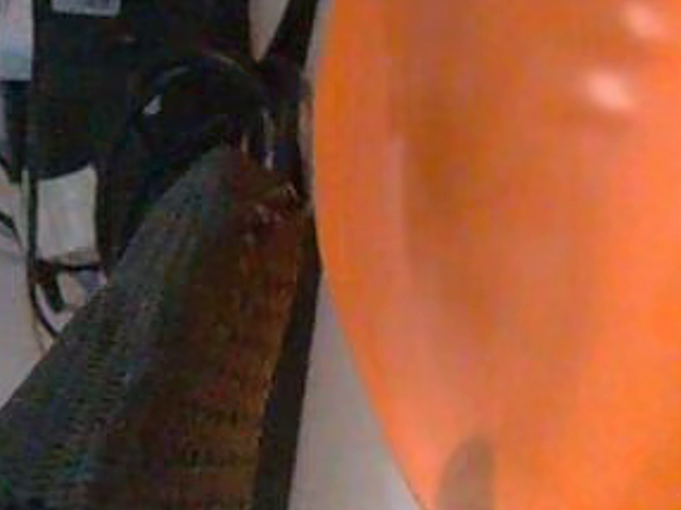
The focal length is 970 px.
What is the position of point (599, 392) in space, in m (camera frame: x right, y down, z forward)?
(0.036, 0.020, 0.132)

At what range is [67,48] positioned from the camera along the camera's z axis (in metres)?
0.484

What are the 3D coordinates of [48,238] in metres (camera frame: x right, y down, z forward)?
(-0.146, -0.009, 0.510)

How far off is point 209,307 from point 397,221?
0.145 metres

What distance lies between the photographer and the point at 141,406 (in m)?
0.068

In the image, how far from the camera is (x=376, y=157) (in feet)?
0.779

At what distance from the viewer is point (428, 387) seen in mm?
193

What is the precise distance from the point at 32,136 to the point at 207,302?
0.457 metres

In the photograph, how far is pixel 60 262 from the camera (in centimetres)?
52.4

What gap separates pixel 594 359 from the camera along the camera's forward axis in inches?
5.37

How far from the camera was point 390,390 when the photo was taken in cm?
20.7

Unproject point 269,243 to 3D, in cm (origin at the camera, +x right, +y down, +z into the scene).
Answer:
(-0.7, -0.1, 9.4)

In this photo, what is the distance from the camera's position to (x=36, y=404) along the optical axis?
0.072 m

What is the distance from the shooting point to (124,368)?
70 millimetres
